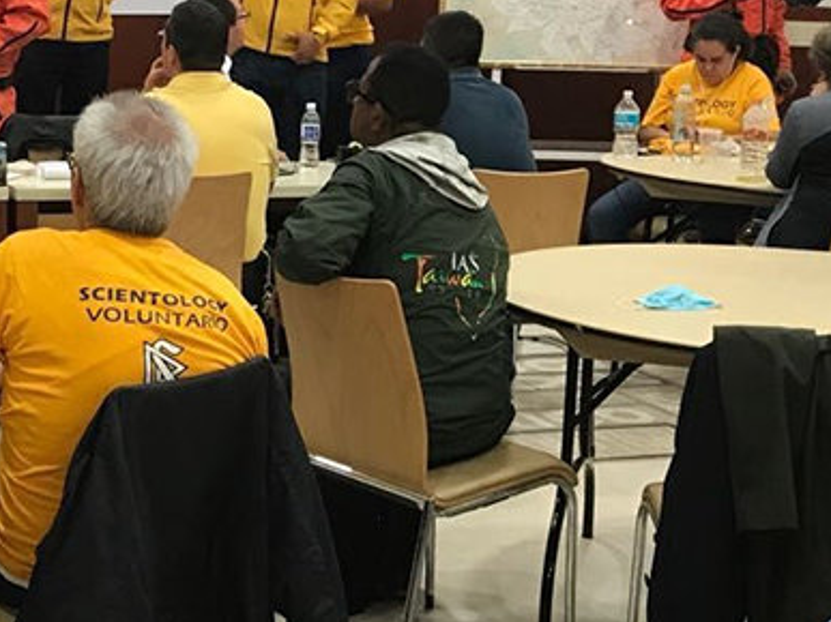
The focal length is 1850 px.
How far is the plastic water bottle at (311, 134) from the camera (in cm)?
632.0
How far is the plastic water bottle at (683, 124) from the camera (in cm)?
675.8
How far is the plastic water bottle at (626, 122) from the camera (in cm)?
659.8
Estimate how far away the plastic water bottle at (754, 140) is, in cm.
661.7
